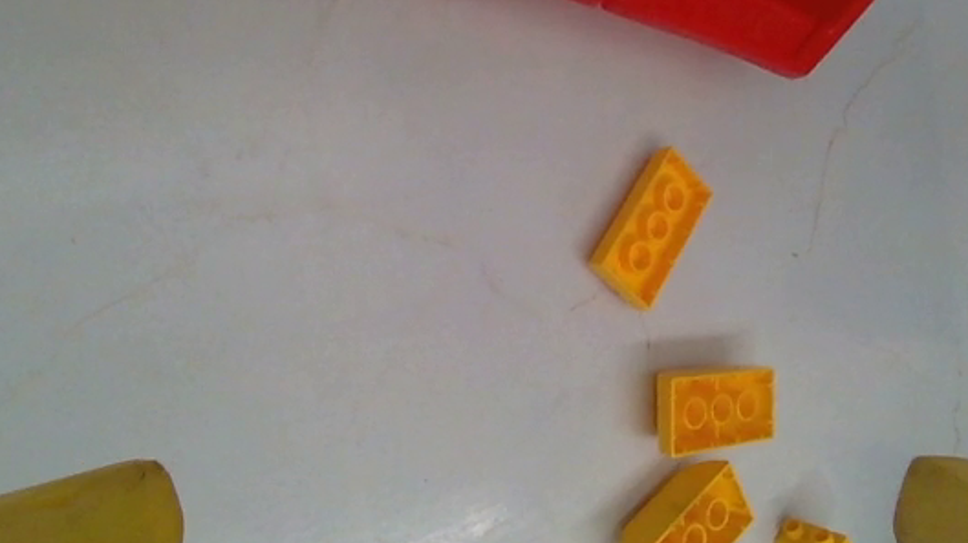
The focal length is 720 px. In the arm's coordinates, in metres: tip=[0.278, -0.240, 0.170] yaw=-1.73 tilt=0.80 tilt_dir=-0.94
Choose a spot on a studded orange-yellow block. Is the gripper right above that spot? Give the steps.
Studded orange-yellow block: at (639, 249)
Going straight down, the gripper lands at: (244, 383)
Offset right in the image ~ 0.152 m
Offset up in the image ~ 0.044 m
Image right, in the arm's axes = (cos(yaw), sin(yaw)) = (cos(-1.73), sin(-1.73)) = (-0.159, -0.987)
Image up, in the arm's axes = (-sin(yaw), cos(yaw)) = (0.987, -0.159)
Move = offset right * image right + offset up * image up = 0.152 * (-0.159, -0.987) + 0.044 * (0.987, -0.159) = (0.019, -0.157) m
Target = tip + move = (0.278, -0.240) + (0.019, -0.157) = (0.297, -0.397) m
Length of the move = sqrt(0.019**2 + (-0.157)**2) = 0.158 m
Lined up (within 0.02 m)? 0.158 >= 0.02, so no
